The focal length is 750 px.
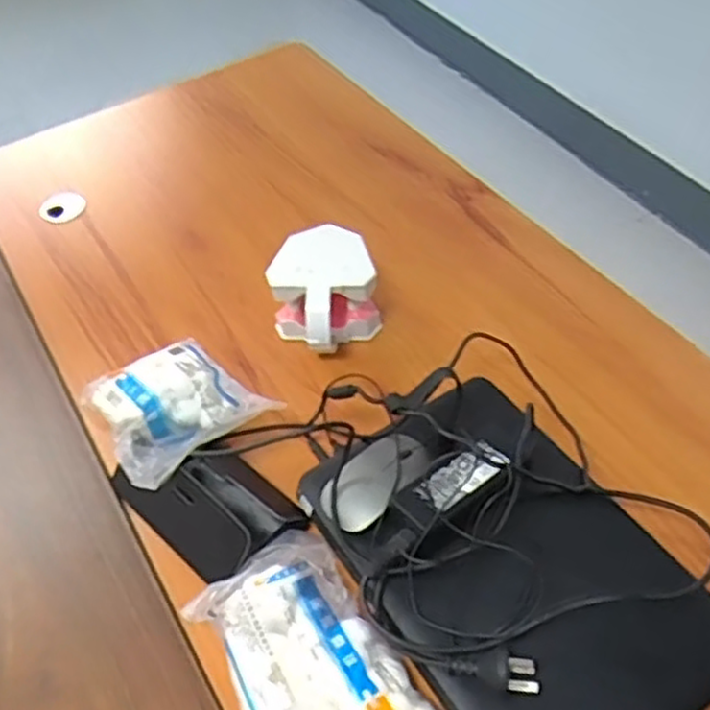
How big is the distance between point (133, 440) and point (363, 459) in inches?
8.37

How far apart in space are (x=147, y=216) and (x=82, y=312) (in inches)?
7.39

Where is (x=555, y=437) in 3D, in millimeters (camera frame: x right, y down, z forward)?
(196, 81, 734)

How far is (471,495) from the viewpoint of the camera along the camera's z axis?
0.626 metres

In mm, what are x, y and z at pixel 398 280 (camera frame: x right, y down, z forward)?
(52, -88, 885)

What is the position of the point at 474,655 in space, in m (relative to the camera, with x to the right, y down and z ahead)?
(0.089, 0.224, 0.559)

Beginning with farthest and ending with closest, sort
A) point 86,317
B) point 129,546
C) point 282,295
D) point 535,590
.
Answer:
point 86,317
point 282,295
point 129,546
point 535,590

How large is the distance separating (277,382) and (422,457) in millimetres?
203

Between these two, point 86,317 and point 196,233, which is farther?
point 196,233

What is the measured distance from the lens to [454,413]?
65.8cm

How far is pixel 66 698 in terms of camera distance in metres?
0.597

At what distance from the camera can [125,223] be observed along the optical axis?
1.012 m

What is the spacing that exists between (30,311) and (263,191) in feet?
1.138

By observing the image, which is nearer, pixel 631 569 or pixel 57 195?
pixel 631 569

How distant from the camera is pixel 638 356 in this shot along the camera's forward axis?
2.615 feet

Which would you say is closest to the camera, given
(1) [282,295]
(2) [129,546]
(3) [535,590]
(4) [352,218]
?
(3) [535,590]

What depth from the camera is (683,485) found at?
69.9 centimetres

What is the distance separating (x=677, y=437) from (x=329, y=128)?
0.683m

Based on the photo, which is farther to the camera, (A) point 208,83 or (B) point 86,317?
(A) point 208,83

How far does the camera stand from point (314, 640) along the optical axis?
58.5cm

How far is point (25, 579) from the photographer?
66.9 centimetres

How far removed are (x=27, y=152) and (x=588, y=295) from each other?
832mm

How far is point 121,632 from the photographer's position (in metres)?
0.627
